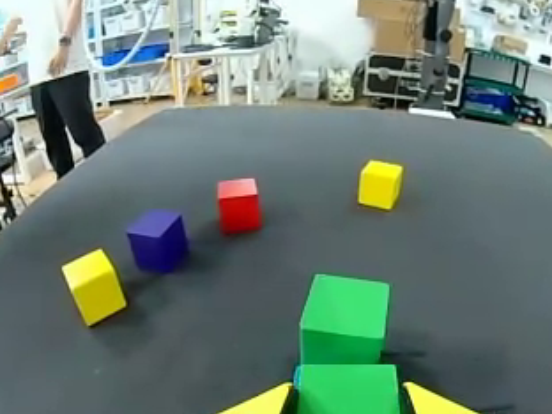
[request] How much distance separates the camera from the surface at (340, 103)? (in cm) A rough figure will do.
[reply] Approximately 370 cm.
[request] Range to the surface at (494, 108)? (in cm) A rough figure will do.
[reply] Somewhere near 338 cm.
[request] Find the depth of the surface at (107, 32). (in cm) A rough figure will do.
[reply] Somewhere near 391 cm.
